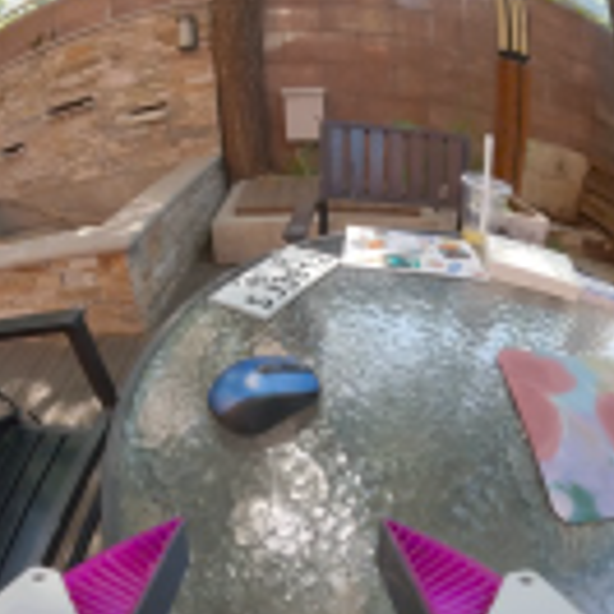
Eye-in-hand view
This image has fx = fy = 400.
Depth estimate for pixel (20,463), please. No need to be exact.
58 centimeters
Depth estimate for pixel (90,62), please. No need to be exact.
250 centimeters
Depth estimate for pixel (205,196), please. No need to be exact.
255 centimeters
Depth estimate for pixel (117,283), please. No need to be exact.
156 centimeters
Depth estimate for pixel (260,436), please. No need to be exact.
30 centimeters
